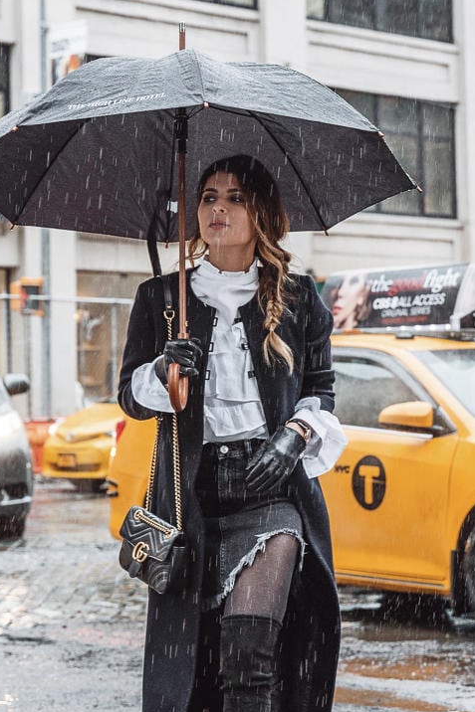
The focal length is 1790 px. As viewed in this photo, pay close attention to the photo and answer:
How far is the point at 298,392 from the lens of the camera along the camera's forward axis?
4.51m

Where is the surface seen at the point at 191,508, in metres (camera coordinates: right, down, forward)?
(-0.11, 0.37, 4.36)

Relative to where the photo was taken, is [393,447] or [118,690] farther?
[393,447]

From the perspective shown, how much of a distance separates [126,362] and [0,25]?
2679 centimetres

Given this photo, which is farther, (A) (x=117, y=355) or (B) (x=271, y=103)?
(A) (x=117, y=355)

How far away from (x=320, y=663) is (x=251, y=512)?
0.43 meters

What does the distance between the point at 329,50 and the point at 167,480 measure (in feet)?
104

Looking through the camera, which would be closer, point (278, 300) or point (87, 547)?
point (278, 300)

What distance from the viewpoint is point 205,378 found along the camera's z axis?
4.43 m

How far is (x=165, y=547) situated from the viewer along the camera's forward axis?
4.30m

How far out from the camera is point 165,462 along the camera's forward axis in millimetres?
4447

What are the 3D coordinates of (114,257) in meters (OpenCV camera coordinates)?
(-2.19, -1.76, 31.70)

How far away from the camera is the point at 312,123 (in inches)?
185

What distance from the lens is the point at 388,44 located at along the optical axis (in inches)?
1425

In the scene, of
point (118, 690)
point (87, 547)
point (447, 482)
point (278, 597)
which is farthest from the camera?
point (87, 547)

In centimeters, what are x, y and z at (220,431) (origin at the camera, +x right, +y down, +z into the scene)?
(-4, 18, 441)

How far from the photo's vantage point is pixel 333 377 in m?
4.52

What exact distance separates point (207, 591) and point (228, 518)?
0.19m

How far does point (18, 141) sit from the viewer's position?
15.7 feet

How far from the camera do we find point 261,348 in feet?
14.6

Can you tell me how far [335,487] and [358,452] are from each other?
0.77 feet

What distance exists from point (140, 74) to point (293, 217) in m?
0.85

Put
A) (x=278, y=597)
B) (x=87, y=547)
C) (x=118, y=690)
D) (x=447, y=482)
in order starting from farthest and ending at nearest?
1. (x=87, y=547)
2. (x=447, y=482)
3. (x=118, y=690)
4. (x=278, y=597)
